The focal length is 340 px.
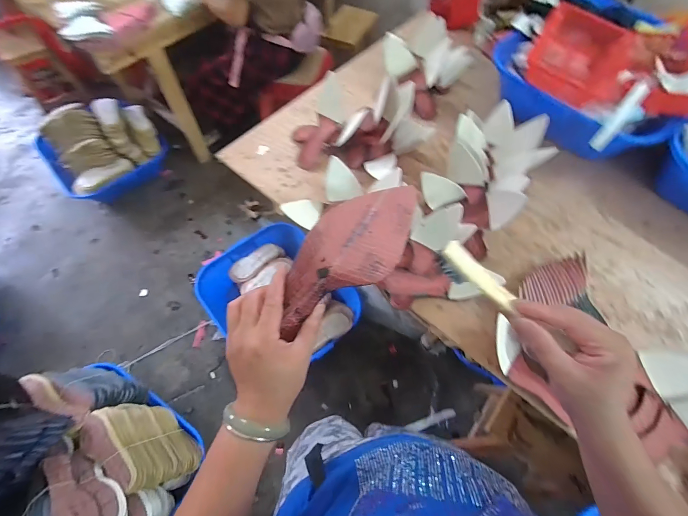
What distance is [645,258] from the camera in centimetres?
88.6

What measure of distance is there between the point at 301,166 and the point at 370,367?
889mm

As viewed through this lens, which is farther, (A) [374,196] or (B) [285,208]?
(B) [285,208]

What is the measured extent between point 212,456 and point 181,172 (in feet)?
6.14

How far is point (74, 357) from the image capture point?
144.5cm

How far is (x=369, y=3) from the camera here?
200.6 centimetres

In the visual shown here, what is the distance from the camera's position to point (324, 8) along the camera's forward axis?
6.637 ft

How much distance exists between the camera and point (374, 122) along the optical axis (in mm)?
945

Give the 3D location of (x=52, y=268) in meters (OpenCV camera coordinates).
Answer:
(-1.412, 0.050, 1.627)

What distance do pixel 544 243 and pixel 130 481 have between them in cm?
128.3

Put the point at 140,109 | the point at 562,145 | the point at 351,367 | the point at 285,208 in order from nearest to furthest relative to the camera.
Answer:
the point at 285,208 → the point at 562,145 → the point at 351,367 → the point at 140,109

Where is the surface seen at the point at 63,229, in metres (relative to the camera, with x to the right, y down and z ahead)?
(-1.470, -0.148, 1.761)

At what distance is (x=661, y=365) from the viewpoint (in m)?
0.69

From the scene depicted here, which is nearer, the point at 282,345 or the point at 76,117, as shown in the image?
the point at 282,345

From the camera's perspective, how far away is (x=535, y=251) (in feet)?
2.94

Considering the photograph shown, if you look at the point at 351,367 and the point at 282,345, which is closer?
the point at 282,345

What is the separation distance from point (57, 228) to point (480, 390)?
2.21m

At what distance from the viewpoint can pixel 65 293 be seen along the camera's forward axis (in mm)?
1548

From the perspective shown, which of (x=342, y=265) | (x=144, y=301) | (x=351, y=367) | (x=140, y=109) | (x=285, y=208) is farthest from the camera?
(x=140, y=109)

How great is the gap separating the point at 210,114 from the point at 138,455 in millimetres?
1582

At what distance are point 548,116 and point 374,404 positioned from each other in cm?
120.7

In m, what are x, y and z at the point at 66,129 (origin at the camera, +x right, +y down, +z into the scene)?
(-1.349, -0.624, 1.627)

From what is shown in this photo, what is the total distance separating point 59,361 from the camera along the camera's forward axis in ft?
4.70
